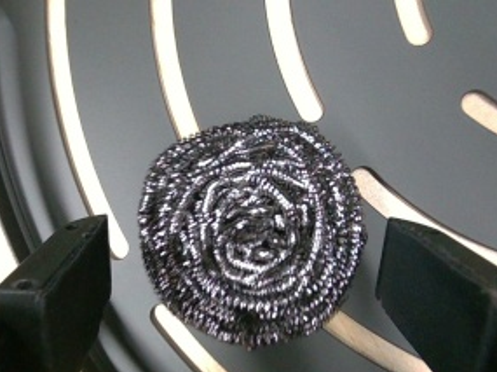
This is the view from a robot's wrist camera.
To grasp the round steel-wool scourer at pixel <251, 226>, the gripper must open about 0.055 m.
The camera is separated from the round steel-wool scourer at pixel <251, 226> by 0.089 m.
